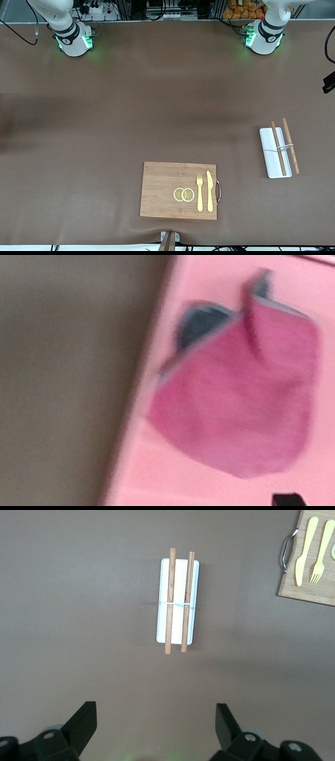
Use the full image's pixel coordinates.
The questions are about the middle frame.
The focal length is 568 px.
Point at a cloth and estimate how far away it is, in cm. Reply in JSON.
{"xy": [243, 392], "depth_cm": 46.5}
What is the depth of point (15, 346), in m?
0.484
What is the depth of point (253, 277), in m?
0.479
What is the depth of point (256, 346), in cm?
46.9
